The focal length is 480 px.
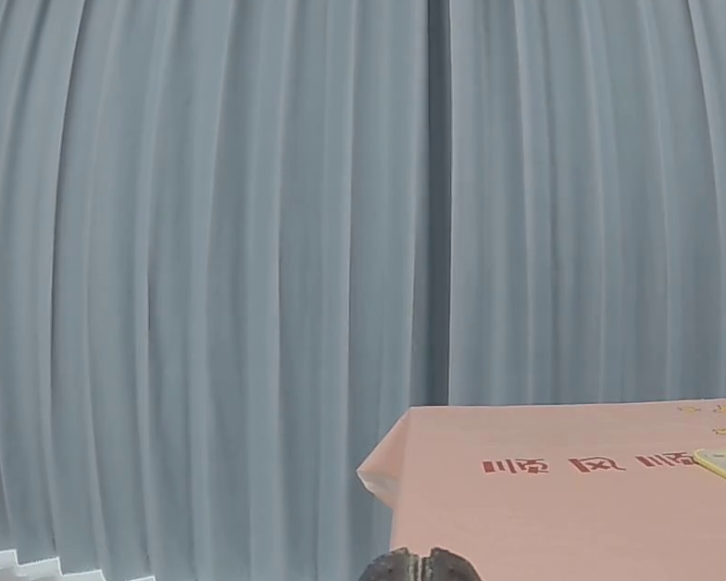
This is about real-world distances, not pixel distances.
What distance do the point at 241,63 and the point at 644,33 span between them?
123.3 centimetres

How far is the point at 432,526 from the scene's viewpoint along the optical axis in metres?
0.326

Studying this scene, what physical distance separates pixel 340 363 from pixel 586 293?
708mm

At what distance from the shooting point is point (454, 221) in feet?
4.102

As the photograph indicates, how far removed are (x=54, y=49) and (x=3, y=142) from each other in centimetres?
37.3

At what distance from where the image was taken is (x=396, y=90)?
1315 mm

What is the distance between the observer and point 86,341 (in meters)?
1.406

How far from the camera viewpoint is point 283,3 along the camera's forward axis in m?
1.381

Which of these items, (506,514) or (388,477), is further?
(388,477)

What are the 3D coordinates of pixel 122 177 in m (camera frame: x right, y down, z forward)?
(-0.759, -0.360, 1.434)

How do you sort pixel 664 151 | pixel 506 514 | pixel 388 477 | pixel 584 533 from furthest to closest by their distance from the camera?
pixel 664 151
pixel 388 477
pixel 506 514
pixel 584 533

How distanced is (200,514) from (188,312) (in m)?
0.614

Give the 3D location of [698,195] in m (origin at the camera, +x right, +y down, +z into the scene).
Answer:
(0.980, -0.294, 1.214)

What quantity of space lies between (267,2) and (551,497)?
156.0 cm

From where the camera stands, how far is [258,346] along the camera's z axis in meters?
1.352

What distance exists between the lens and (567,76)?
1.289m

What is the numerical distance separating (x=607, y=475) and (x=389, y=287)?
91.4 centimetres

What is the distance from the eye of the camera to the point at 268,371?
4.370 feet

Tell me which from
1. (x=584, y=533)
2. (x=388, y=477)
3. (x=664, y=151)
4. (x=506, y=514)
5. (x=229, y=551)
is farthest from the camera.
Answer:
(x=229, y=551)

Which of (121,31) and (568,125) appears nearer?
(568,125)

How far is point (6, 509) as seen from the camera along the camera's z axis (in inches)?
56.38

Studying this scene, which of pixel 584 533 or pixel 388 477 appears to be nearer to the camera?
pixel 584 533

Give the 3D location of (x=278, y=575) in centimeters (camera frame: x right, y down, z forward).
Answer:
(-26.9, 85.9, 131.4)
